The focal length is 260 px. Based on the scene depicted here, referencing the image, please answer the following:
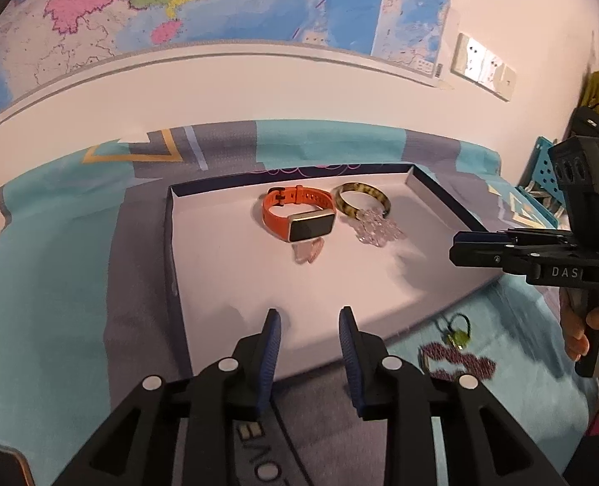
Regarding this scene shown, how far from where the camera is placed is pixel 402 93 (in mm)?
349

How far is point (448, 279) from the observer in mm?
210

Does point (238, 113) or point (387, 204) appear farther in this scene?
point (238, 113)

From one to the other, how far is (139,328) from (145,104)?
26.5cm

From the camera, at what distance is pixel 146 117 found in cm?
25.7

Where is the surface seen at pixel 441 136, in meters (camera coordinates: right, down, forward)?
(0.282, -0.216, 0.428)

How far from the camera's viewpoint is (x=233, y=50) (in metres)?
0.240

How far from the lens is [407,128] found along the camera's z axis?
0.399 meters

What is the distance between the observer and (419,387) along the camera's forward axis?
0.062m

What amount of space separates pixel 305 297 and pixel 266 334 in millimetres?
86

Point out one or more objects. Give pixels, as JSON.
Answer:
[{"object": "tortoiseshell bangle", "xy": [361, 200]}, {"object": "clear bead bracelet", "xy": [378, 229]}, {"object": "orange smart band", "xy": [298, 219]}, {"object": "dark red bead string", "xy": [459, 359]}]

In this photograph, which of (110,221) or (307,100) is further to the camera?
(307,100)

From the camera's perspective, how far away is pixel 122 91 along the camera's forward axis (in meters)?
0.218

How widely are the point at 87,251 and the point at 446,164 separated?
1.946ft

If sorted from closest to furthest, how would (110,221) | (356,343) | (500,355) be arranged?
(356,343)
(500,355)
(110,221)

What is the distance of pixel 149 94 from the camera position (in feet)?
0.783

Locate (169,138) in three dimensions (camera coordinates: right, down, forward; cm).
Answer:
(-16.2, -13.0, 27.2)

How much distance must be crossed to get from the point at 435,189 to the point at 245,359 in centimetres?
29.9
